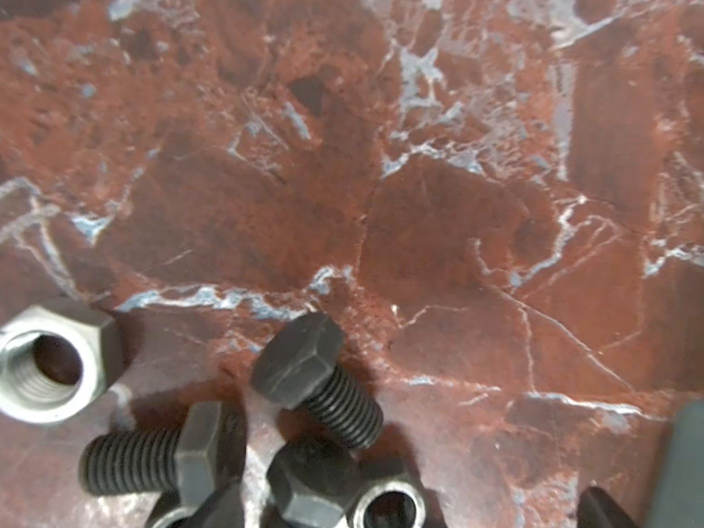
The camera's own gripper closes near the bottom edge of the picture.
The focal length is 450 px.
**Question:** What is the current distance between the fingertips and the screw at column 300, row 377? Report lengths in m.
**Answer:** 0.037 metres.

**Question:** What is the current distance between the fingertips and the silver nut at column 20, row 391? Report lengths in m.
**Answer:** 0.092 metres.

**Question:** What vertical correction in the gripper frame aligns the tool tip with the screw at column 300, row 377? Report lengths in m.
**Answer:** Up 0.020 metres.

